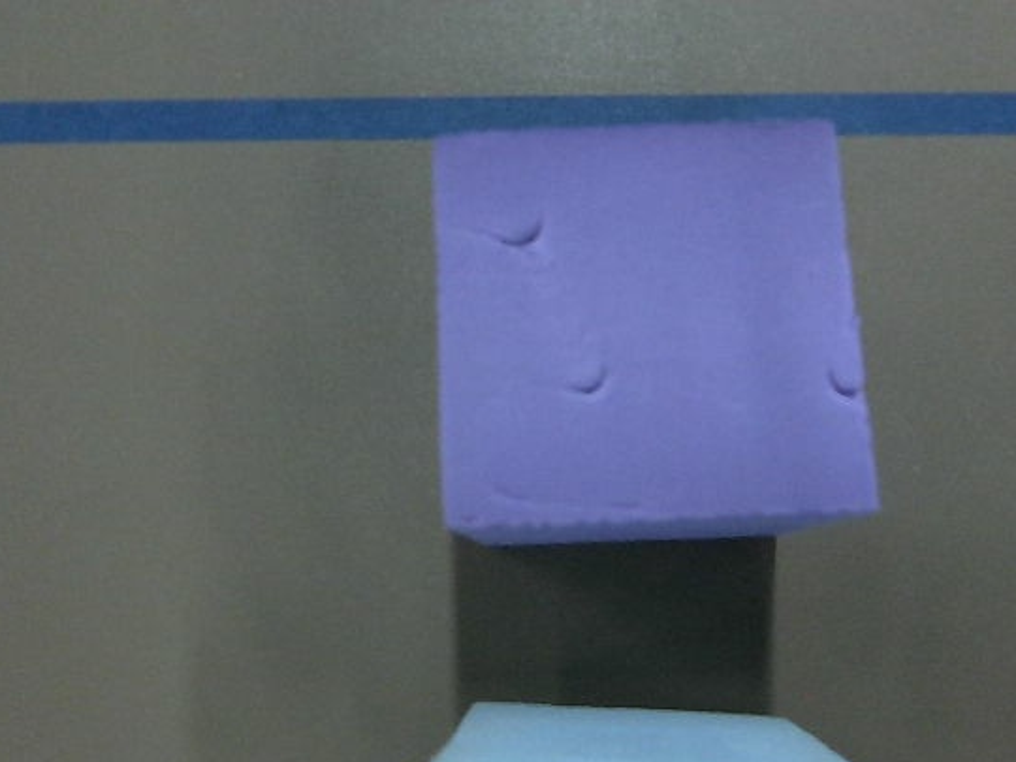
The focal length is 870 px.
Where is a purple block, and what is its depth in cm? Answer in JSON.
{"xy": [650, 337], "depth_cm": 12.6}
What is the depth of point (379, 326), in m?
0.189
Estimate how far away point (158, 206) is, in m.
0.194
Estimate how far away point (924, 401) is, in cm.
18.6
